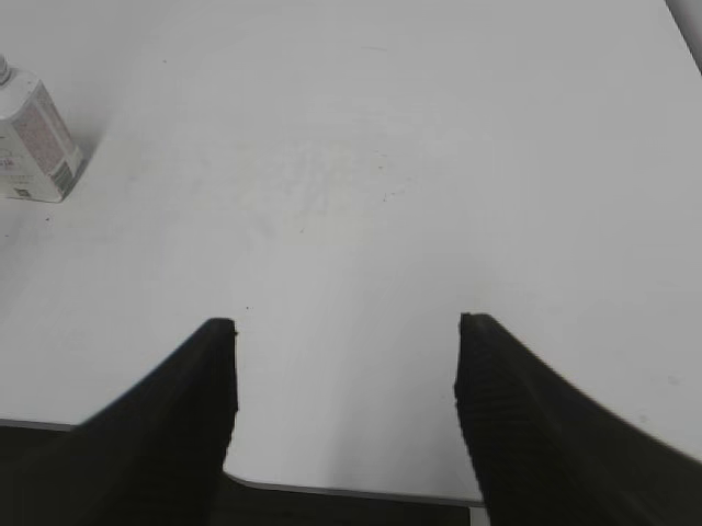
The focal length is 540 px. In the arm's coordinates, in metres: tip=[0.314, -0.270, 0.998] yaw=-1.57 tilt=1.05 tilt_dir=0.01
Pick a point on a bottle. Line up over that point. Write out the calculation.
Bottle: pixel (40, 156)
Spot straight below the gripper: (348, 520)
Offset right in the image ≈ -0.221 m
Offset up in the image ≈ 0.236 m
Image right, in the arm's axes = (cos(yaw), sin(yaw)) = (cos(-1.57), sin(-1.57)) = (0.001, -1.000)
Image up, in the arm's axes = (-sin(yaw), cos(yaw)) = (1.000, 0.001)
Move = offset right × image right + offset up × image up = -0.221 × (0.001, -1.000) + 0.236 × (1.000, 0.001) = (0.236, 0.221) m
Goal = tip + move = (0.314, -0.270) + (0.236, 0.221) = (0.550, -0.049) m
Distance to move = √(0.236² + 0.221²) = 0.323 m
Lined up before moving (within 0.02 m)? 0.323 ≥ 0.02, so no
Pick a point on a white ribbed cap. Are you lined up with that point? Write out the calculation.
White ribbed cap: pixel (6, 71)
Spot straight below the gripper: (348, 520)
Offset right in the image ≈ -0.229 m
Offset up in the image ≈ 0.263 m
Image right, in the arm's axes = (cos(yaw), sin(yaw)) = (cos(-1.57), sin(-1.57)) = (0.001, -1.000)
Image up, in the arm's axes = (-sin(yaw), cos(yaw)) = (1.000, 0.001)
Move = offset right × image right + offset up × image up = -0.229 × (0.001, -1.000) + 0.263 × (1.000, 0.001) = (0.263, 0.229) m
Goal = tip + move = (0.314, -0.270) + (0.263, 0.229) = (0.577, -0.041) m
Distance to move = √(0.263² + 0.229²) = 0.349 m
Lined up (within 0.02 m)? 0.349 ≥ 0.02, so no
